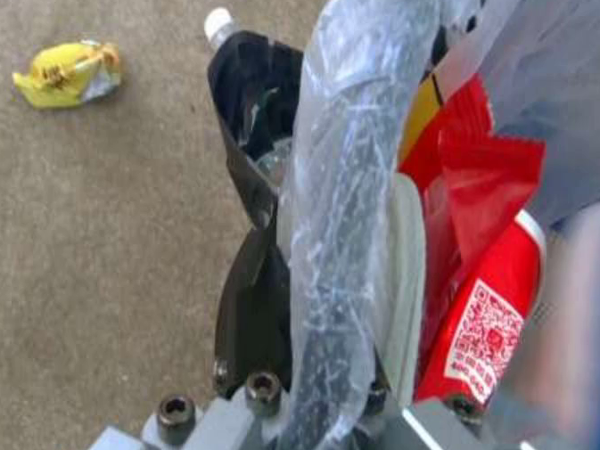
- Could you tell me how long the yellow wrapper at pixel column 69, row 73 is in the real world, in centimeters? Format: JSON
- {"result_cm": 9.9}
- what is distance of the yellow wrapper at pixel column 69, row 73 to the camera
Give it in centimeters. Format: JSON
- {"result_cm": 40.9}
